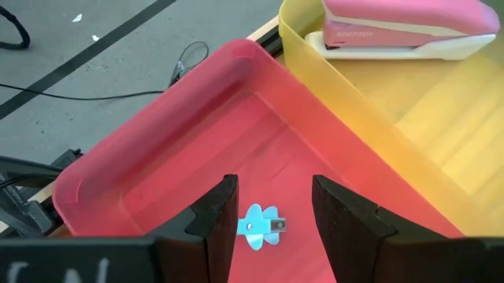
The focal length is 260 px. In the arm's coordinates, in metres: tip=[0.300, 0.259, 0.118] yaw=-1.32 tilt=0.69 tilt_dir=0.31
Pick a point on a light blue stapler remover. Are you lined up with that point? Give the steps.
Light blue stapler remover: at (260, 228)
Going straight down, the gripper lands at: (273, 211)
Error right in the image ≈ -0.012 m
Error up in the image ≈ -0.014 m
Image right, in the arm's axes = (cos(yaw), sin(yaw)) = (cos(-1.32), sin(-1.32)) = (0.248, -0.969)
Image up, in the arm's axes = (-sin(yaw), cos(yaw)) = (0.969, 0.248)
Move = error right * image right + error up * image up = -0.012 * (0.248, -0.969) + (-0.014) * (0.969, 0.248) = (-0.017, 0.008) m
Goal = tip + move = (0.300, 0.259) + (-0.017, 0.008) = (0.283, 0.267) m
Length of the move = sqrt((-0.017)^2 + 0.008^2) = 0.019 m
Lined up (within 0.02 m)? 0.019 < 0.02, so yes
